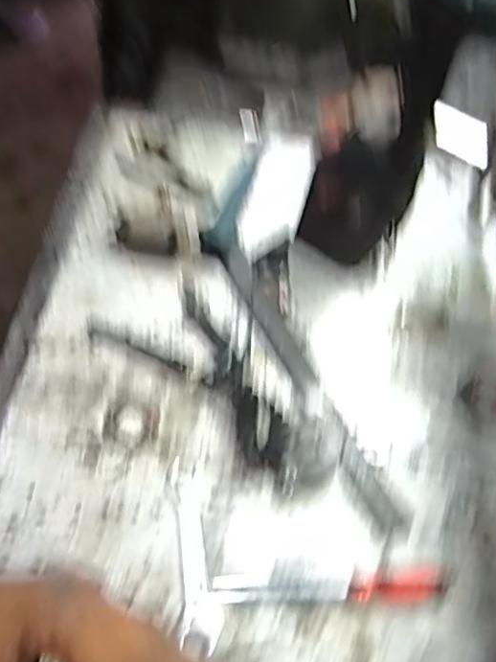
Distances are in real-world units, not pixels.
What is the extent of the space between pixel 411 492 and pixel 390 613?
0.127 m

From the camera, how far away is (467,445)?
2.038 feet

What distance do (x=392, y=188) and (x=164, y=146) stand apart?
1.092 feet

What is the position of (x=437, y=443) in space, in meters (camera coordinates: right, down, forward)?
(0.203, 0.123, 0.615)

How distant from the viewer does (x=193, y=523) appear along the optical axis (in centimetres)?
52.5

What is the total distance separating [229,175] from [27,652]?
0.679 meters

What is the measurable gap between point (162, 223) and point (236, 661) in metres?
0.488

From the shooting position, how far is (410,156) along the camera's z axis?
0.640 meters

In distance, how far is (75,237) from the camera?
2.341ft

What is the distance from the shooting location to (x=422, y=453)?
24.01 inches

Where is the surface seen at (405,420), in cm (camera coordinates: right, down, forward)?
(17.4, 10.2, 63.4)

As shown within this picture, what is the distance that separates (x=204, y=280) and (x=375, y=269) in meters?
0.221

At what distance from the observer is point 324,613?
495mm

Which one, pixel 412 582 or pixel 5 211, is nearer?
pixel 412 582

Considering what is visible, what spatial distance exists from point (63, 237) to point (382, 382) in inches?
17.08

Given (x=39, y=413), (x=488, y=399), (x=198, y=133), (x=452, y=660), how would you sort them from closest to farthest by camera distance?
(x=452, y=660) < (x=39, y=413) < (x=488, y=399) < (x=198, y=133)

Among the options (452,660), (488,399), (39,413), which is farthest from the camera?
(488,399)

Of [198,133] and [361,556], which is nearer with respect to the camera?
[361,556]

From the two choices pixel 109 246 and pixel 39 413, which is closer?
pixel 39 413

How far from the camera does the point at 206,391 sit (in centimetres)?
60.7

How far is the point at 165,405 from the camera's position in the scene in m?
0.596

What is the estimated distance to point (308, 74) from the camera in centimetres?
95.4

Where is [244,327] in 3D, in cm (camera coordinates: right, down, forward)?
(-0.5, -0.2, 65.4)
